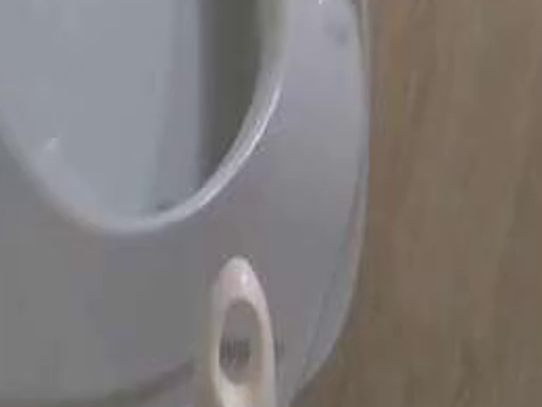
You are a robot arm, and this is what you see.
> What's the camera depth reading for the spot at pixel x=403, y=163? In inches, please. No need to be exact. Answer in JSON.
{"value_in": 31}
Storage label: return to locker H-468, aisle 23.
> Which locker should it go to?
Locker H-468
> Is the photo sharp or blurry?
Somewhat blurry
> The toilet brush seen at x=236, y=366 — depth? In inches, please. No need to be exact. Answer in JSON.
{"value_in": 8}
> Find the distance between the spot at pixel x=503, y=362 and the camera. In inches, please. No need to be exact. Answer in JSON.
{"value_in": 27}
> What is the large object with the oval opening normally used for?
It looks like a toilet, which is used for relieving oneself.
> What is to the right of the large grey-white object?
A brown wood-look floor
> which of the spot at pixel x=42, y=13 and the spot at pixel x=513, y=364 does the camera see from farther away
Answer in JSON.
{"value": "spot at pixel x=513, y=364"}
